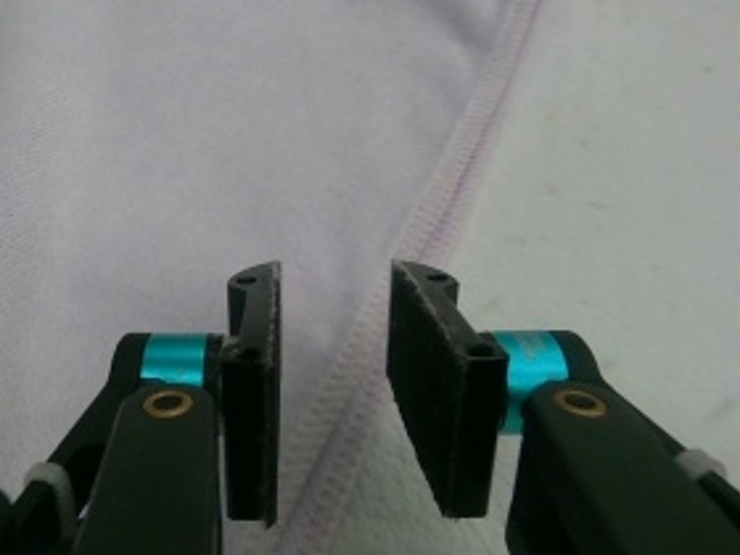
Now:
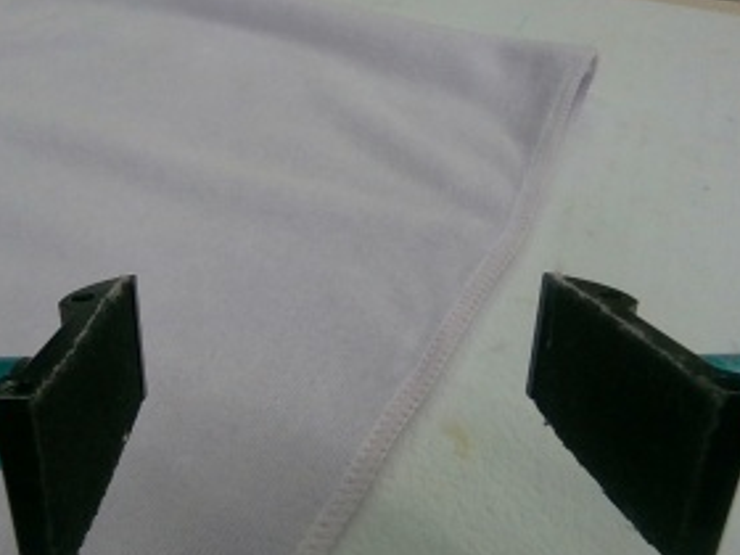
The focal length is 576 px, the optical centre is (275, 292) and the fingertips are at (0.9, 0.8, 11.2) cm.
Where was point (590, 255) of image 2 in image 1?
[584, 170]
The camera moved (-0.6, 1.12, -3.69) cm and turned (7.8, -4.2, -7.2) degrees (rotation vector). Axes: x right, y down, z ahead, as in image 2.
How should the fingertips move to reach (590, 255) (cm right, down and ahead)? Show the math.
In image 1: (584, 170)
Lens distortion: small
Corrected for the turn = (584, 170) rotated by (-7.8, 4.2, 7.2) degrees = (644, 290)
Parallax in x = 644 − 590 = 54 px
Pixels from centre = 644 − 275 = 369 px
Depth = (focal length × move right − pixels from centre × move ahead) / parallax = (576 × (-0.6) − 369 × (-3.69)) / 54 = (-345.6 − (-1361.61)) / 54 = 1016.01 / 54 = 18.8 cm
Right of the camera = (x − centre x) × depth / focal length = (590 − 275) × 18.8 / 576 = 10.3 cm
Down from the camera = (y − centre y) × depth / focal length = (255 − 292) × 18.8 / 576 = -1.2 cm
Offset = (right, down, depth) − fingertips = (10.3, -1.2, 18.8) − (0.9, 0.8, 11.2) = (9.4, -2.0, 7.6) cm
Between the fingers? no
